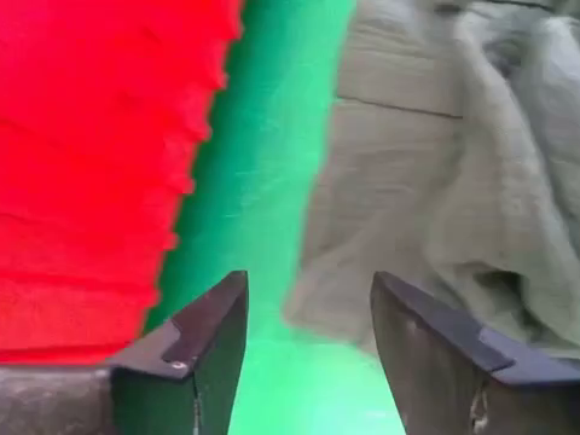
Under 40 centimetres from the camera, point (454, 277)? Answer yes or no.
Yes
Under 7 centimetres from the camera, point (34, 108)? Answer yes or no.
No
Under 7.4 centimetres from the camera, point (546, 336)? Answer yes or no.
No
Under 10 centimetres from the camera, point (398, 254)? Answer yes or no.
No
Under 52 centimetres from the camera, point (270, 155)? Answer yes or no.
Yes
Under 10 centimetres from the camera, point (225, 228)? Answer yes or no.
No
